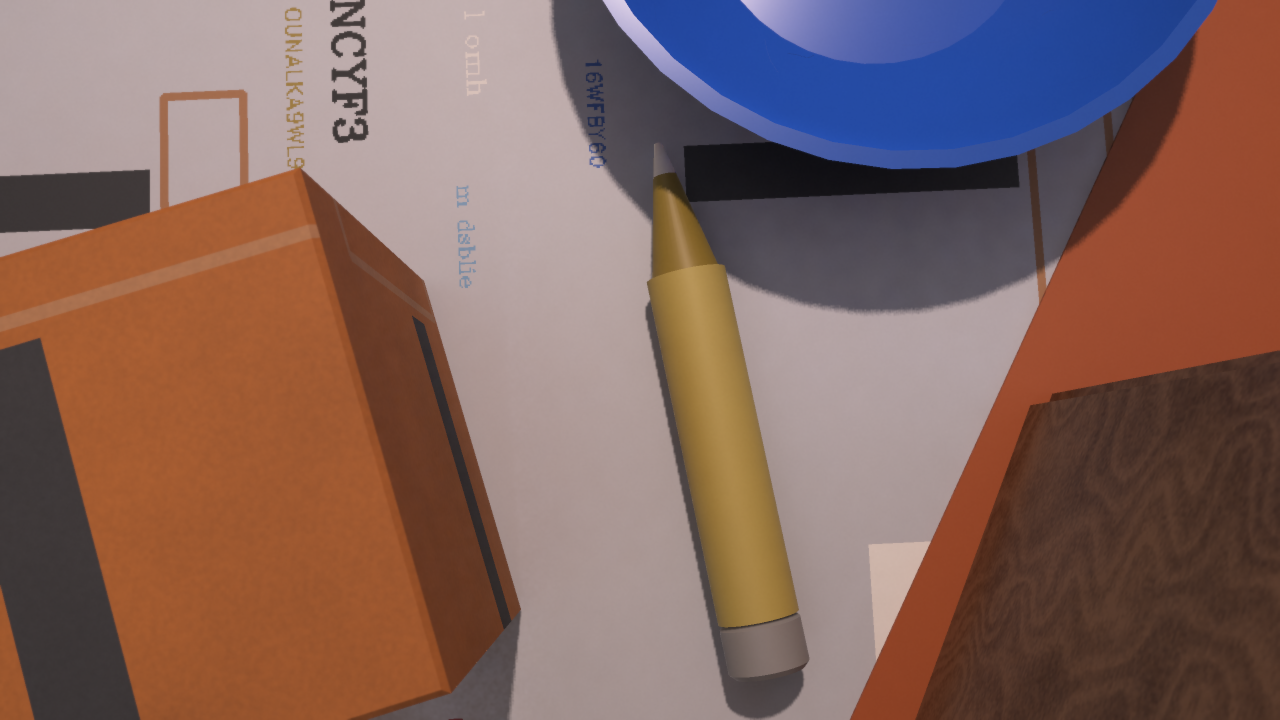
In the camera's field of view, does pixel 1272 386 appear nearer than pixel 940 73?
Yes

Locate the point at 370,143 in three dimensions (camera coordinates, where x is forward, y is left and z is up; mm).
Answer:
(219, 51, 41)

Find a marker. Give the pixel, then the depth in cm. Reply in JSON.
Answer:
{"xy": [721, 442], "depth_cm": 19.9}

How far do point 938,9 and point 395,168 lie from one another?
0.348 ft

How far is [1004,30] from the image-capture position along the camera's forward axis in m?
0.21

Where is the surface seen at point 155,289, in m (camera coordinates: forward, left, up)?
(0.133, 0.056, 0.008)

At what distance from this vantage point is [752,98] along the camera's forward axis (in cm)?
19.7

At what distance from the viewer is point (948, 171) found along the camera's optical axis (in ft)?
0.72

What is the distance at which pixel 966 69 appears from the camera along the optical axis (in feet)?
0.70

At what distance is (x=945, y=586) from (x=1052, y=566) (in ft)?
0.13

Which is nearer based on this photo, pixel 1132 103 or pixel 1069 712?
pixel 1069 712

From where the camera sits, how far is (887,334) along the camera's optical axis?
0.22 metres

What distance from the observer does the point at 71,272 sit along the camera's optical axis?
0.437ft

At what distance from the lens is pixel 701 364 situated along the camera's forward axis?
0.20 m

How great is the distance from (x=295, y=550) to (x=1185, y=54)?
186 millimetres

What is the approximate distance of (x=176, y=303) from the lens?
0.13 metres

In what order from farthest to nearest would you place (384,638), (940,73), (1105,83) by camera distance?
(940,73) > (1105,83) > (384,638)

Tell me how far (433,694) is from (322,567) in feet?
0.06
